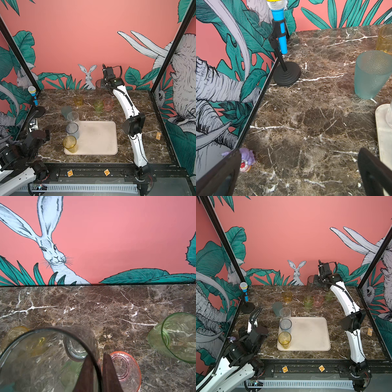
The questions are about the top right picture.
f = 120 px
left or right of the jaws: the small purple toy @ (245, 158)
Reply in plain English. left
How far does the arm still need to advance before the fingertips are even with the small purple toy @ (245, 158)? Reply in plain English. Something like 5.0 inches.
